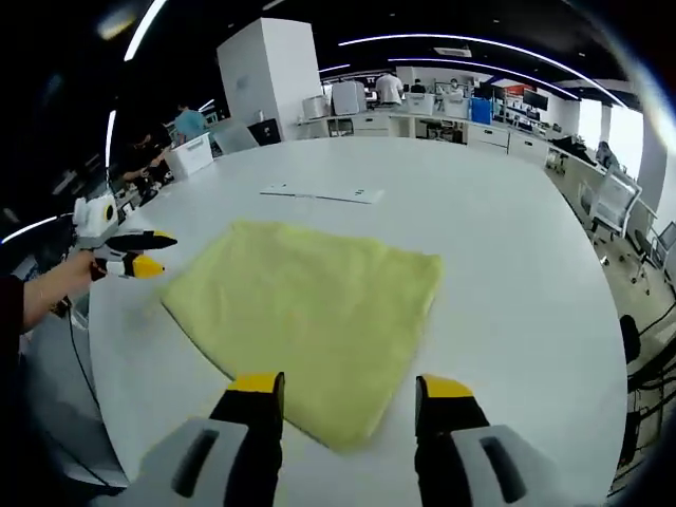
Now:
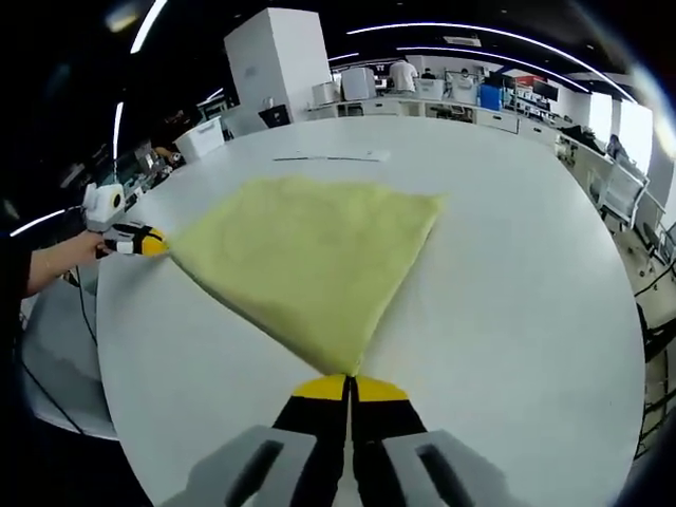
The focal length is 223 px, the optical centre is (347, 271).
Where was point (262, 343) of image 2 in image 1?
hidden
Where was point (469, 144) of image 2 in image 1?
[462, 174]
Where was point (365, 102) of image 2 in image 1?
[355, 117]
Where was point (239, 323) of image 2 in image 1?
hidden
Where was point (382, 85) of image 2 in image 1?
[373, 97]
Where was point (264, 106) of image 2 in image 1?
[254, 119]
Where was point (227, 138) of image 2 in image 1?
[216, 154]
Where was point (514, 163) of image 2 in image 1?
[509, 196]
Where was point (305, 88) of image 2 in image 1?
[296, 101]
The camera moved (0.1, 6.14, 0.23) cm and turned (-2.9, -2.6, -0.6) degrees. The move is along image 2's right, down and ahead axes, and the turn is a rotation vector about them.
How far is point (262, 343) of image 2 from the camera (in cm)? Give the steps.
In image 1: hidden, so can't triangulate
Depth ≈ 15.5 cm
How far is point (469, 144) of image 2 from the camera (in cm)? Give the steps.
In image 1: (462, 174)
Lens distortion: too large to triangulate
Depth ≈ 42.9 cm
